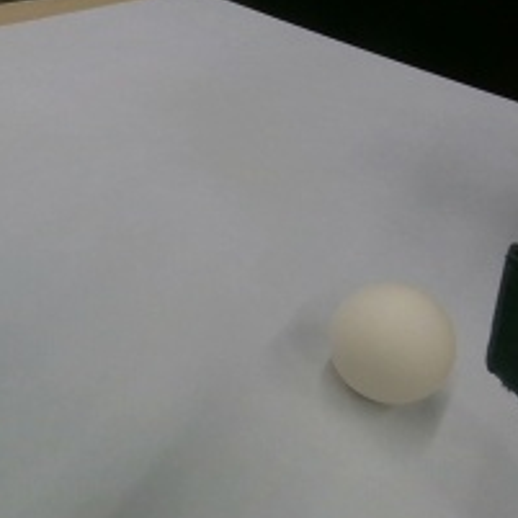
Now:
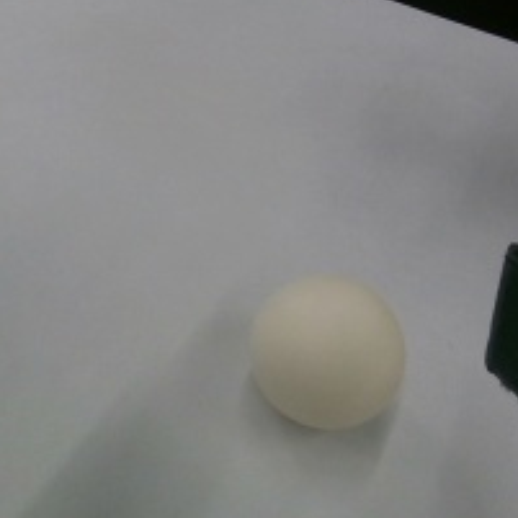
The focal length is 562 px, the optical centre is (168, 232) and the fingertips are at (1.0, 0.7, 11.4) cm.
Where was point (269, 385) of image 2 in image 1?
[345, 368]
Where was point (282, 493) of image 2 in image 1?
[356, 453]
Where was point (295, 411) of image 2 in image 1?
[366, 388]
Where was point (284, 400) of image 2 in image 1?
[358, 380]
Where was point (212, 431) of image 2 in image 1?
[298, 405]
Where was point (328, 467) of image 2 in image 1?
[393, 437]
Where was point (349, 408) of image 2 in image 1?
[412, 386]
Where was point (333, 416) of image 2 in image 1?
[399, 392]
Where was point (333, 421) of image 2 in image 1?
[399, 396]
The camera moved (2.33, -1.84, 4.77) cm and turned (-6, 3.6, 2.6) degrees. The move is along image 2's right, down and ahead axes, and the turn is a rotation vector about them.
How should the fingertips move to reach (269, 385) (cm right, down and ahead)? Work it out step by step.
In image 1: (345, 368)
Lens distortion: small
Corrected for the turn = (345, 368) rotated by (6, -3.6, -2.6) degrees = (308, 298)
Parallax in y = 298 - 385 = -87 px
Pixels from centre = 298 - 232 = 66 px
Depth = (focal length * move down - pixels from centre * move ahead) / parallax = (562 * (-1.84) - 66 * 4.77) / (-87) = (-1034.08 - 314.82) / (-87) = -1348.9 / (-87) = 15.5 cm
Right of the camera = (x - centre x) * depth / focal length = (269 - 168) * 15.5 / 562 = 2.8 cm
Down from the camera = (y - centre y) * depth / focal length = (385 - 232) * 15.5 / 562 = 4.2 cm
From the fingertips = (right, down, depth) - fingertips = (2.8, 4.2, 15.5) - (1.0, 0.7, 11.4) = (1.8, 3.5, 4.1) cm
Between the fingers? no
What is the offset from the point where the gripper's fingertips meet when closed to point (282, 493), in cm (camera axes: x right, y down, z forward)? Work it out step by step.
In image 1: (356, 453)
Lens distortion: small
Corrected for the turn = (356, 453) rotated by (6, -3.6, -2.6) degrees = (320, 377)
Parallax in y = 377 - 493 = -116 px
Pixels from centre = 377 - 232 = 145 px
Depth = (focal length * move down - pixels from centre * move ahead) / parallax = (562 * (-1.84) - 145 * 4.77) / (-116) = (-1034.08 - 691.65) / (-116) = -1725.73 / (-116) = 14.9 cm
Right of the camera = (x - centre x) * depth / focal length = (282 - 168) * 14.9 / 562 = 3.0 cm
Down from the camera = (y - centre y) * depth / focal length = (493 - 232) * 14.9 / 562 = 6.9 cm
From the fingertips = (right, down, depth) - fingertips = (3.0, 6.9, 14.9) - (1.0, 0.7, 11.4) = (2.0, 6.2, 3.5) cm
Between the fingers? no
